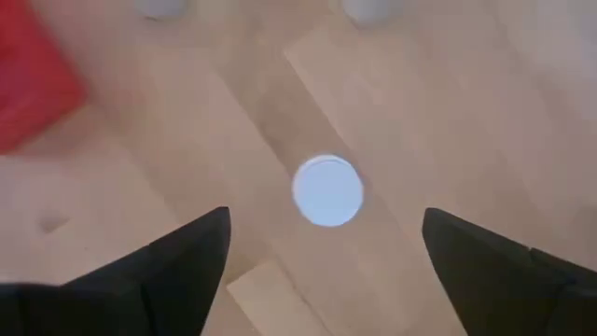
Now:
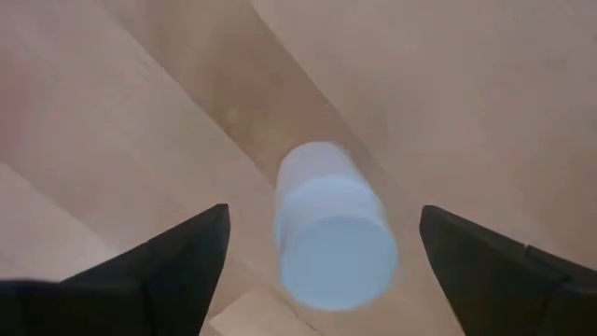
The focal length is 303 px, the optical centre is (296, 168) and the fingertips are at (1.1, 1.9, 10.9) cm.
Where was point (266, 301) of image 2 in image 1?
[273, 271]
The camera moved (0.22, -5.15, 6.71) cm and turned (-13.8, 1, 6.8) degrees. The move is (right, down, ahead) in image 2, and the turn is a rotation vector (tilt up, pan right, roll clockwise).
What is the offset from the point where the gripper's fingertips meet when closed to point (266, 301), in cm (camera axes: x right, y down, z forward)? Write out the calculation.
Match in image 1: (273, 271)
Lens distortion: small
Corrected for the turn = (273, 271) rotated by (13.8, -1, -6.8) degrees = (277, 197)
Parallax in y = 197 - 301 = -104 px
Pixels from centre = 197 - 168 = 29 px
Depth = (focal length * move down - pixels from centre * move ahead) / parallax = (303 * (-5.15) - 29 * 6.71) / (-104) = (-1560.45 - 194.59) / (-104) = -1755.04 / (-104) = 16.9 cm
Right of the camera = (x - centre x) * depth / focal length = (266 - 296) * 16.9 / 303 = -1.7 cm
Down from the camera = (y - centre y) * depth / focal length = (301 - 168) * 16.9 / 303 = 7.4 cm
From the fingertips = (right, down, depth) - fingertips = (-1.7, 7.4, 16.9) - (1.1, 1.9, 10.9) = (-2.8, 5.5, 6.0) cm
Between the fingers? no
